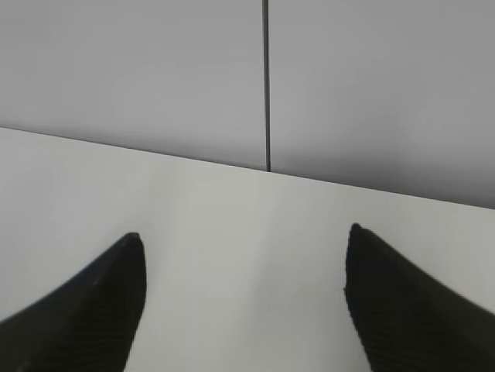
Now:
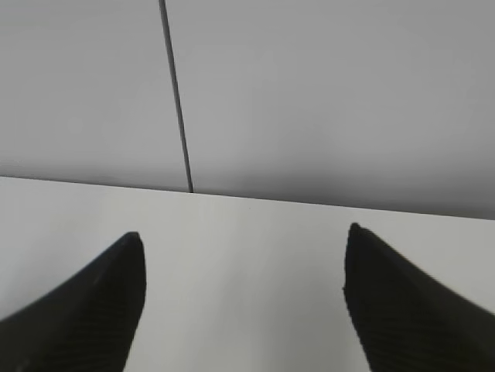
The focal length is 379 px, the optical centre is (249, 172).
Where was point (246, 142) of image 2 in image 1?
[330, 124]
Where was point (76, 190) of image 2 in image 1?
[165, 161]
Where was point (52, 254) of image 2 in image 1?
[143, 218]
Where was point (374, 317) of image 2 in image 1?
on the gripper
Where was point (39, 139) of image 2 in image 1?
[134, 112]
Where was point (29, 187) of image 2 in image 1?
[123, 156]
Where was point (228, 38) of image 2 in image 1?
[326, 18]
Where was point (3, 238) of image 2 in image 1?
[101, 200]
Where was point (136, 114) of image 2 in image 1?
[225, 92]
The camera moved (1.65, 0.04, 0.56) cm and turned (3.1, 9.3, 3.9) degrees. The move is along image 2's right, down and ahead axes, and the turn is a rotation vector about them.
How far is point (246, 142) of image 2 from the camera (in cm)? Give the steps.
Match in image 1: (330, 124)
Lens distortion: small
Corrected for the turn = (330, 124) rotated by (-3.1, -9.3, -3.9) degrees = (264, 142)
Disparity in x = 264 - 246 = 18 px
Pixels from centre = 264 - 249 = 15 px
Depth = (focal length * move right - pixels from centre * move ahead) / disparity = (379 * 1.65 - 15 * 0.56) / 18 = (625.35 - 8.4) / 18 = 616.95 / 18 = 34.3 cm
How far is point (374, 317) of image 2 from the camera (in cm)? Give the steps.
Match in image 1: it moves with the camera, so can't triangulate
Depth ~ 9.7 cm
